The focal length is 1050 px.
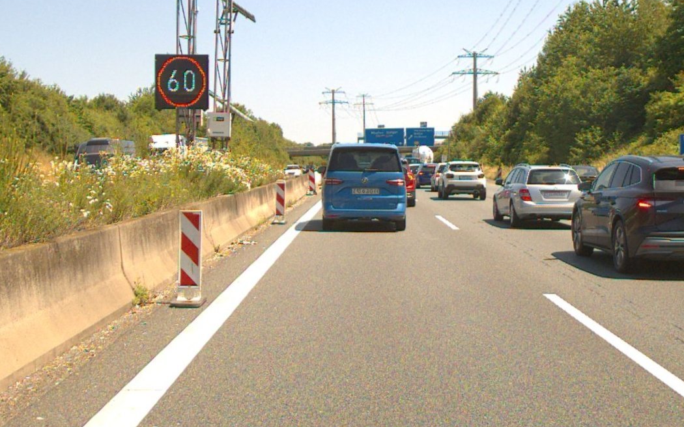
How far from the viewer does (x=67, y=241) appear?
9.22 meters

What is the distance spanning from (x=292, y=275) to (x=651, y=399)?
25.4 ft

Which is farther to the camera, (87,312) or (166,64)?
(166,64)

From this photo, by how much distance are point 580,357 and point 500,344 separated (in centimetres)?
83

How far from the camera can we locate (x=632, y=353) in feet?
27.6

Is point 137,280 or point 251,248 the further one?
point 251,248

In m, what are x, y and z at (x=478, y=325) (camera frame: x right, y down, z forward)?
(1.28, 1.00, 9.89)

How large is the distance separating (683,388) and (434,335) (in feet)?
8.85

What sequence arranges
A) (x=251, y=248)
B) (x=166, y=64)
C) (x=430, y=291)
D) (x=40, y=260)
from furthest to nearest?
(x=166, y=64) > (x=251, y=248) > (x=430, y=291) > (x=40, y=260)

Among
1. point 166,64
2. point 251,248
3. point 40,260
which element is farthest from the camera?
point 166,64

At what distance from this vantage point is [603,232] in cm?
1587

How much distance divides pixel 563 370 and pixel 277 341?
2461 millimetres

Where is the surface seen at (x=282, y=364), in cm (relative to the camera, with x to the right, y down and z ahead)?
(-45, 108, 800)

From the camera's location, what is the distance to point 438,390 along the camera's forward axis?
282 inches

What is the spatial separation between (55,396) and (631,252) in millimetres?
9468

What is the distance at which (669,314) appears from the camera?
34.5 ft

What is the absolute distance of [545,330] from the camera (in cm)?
956

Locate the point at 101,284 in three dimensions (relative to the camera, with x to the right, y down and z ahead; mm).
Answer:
(-2283, 644, 10127)

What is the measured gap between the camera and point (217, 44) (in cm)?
2722

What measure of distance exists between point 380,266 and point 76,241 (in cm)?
659

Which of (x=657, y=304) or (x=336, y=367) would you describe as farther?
(x=657, y=304)

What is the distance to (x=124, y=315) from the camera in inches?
406

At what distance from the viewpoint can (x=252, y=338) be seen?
9068 mm
